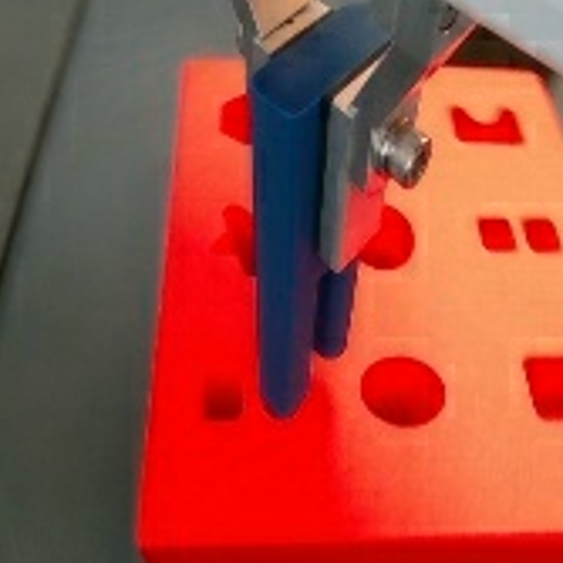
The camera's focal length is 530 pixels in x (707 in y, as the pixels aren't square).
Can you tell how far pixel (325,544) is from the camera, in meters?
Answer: It's 0.198 m away.
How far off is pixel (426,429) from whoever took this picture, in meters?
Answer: I'd estimate 0.219 m.
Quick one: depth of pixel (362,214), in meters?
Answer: Depth: 0.131 m.
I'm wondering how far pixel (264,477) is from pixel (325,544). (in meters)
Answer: Roughly 0.030 m.
